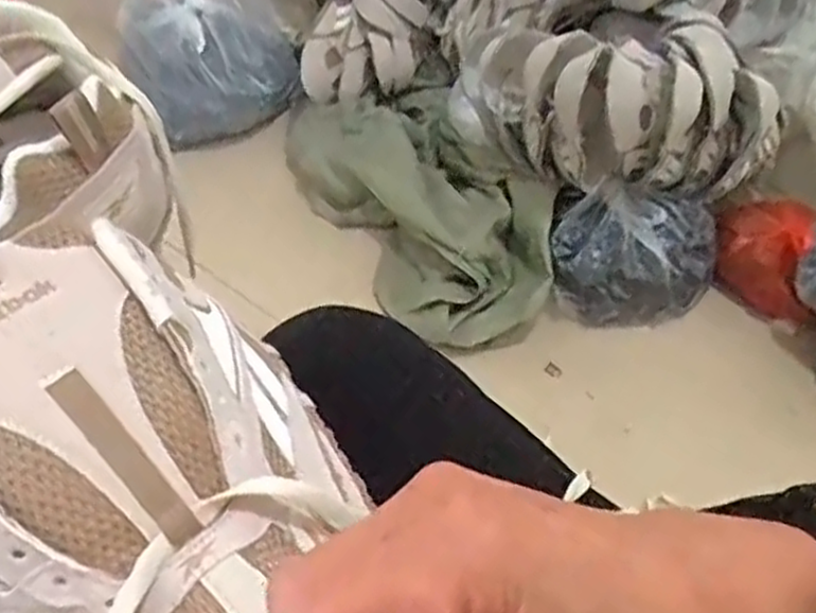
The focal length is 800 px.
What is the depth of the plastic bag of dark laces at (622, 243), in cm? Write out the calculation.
Endpoints: (550, 250), (715, 250)
Real span ≈ 22.3 cm
Span in pixels = 715 − 550 = 165 px
Distance from the camera = focal length × real span ÷ span in pixels = 800 × 22.3 ÷ 165 = 108.1 cm
